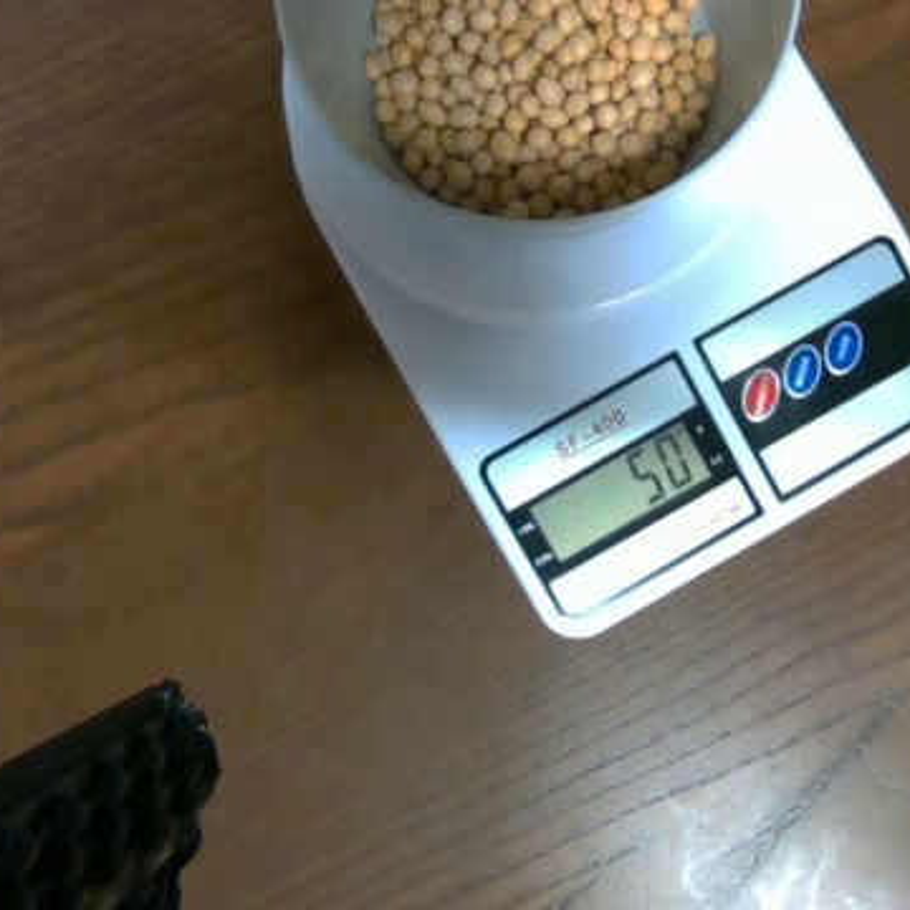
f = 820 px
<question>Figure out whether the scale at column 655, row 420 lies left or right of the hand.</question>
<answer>right</answer>
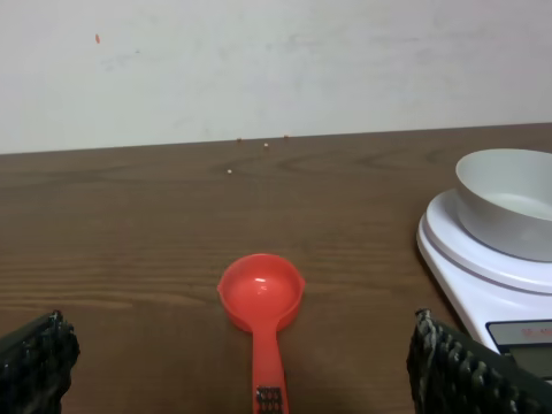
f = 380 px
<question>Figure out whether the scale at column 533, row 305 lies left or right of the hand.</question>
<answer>right</answer>
